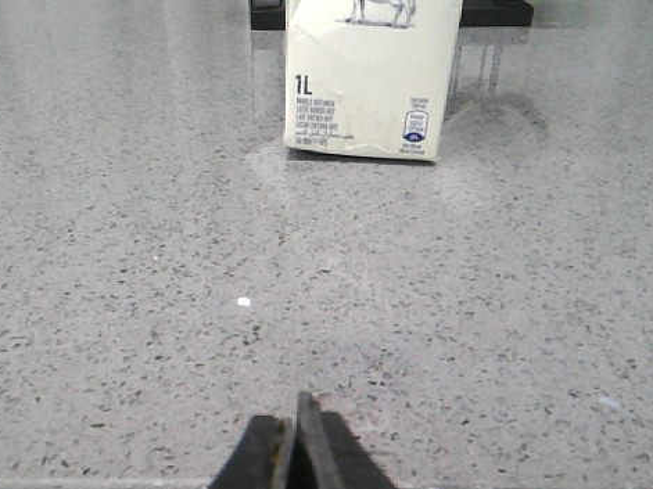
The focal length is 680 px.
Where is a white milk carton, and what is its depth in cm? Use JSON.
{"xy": [368, 61], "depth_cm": 29.6}
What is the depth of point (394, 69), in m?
0.296
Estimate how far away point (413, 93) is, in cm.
30.1
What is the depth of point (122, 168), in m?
0.317
